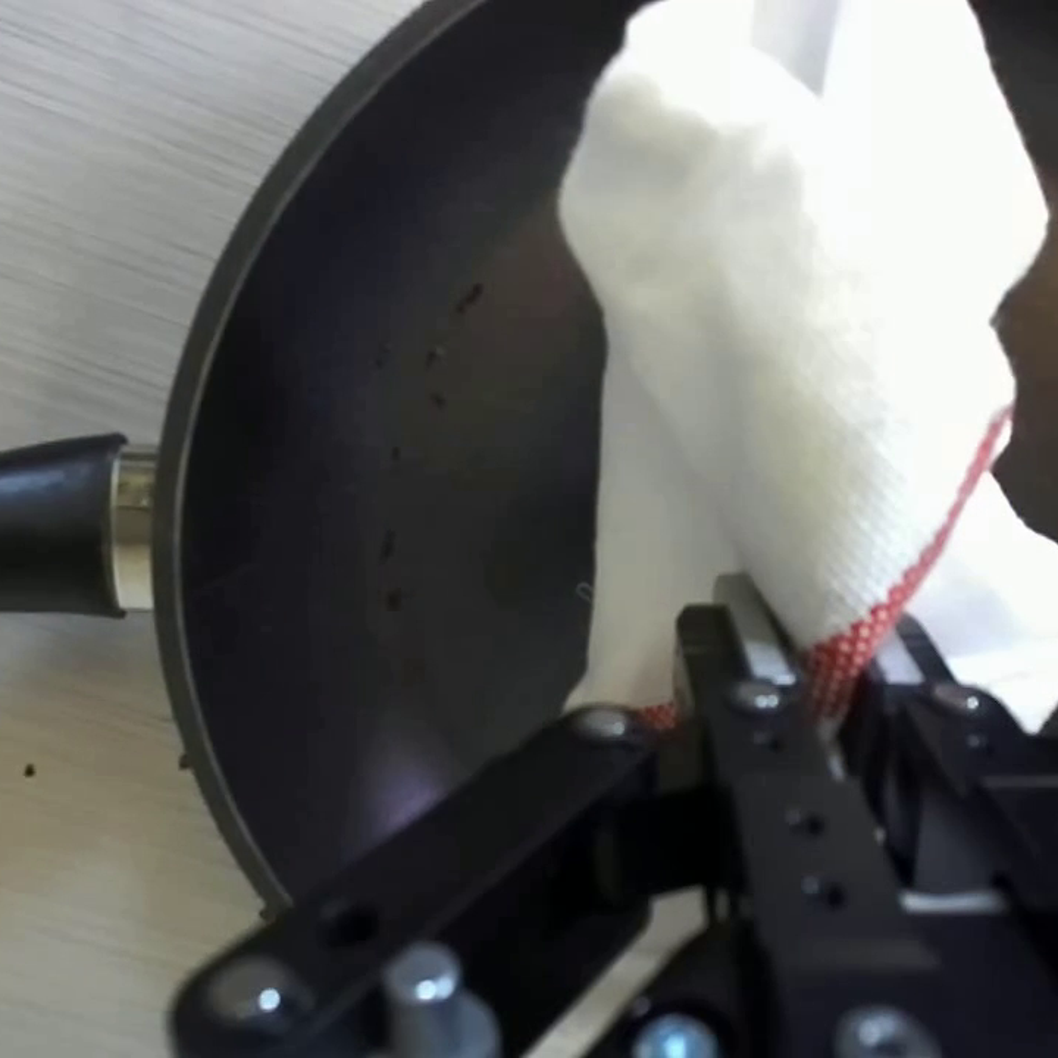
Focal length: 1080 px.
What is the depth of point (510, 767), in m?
0.112
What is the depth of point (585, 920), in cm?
12.0
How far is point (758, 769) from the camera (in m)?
0.111
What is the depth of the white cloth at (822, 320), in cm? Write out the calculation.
Actual span ≈ 8.3 cm
Edges: (818, 92), (831, 712)
Span in pixels = sqrt((831 - 818)^2 + (712 - 92)^2) = 620 px
Depth = focal length * actual span / span in pixels = 1080 * 8.3 / 620 = 14.5 cm
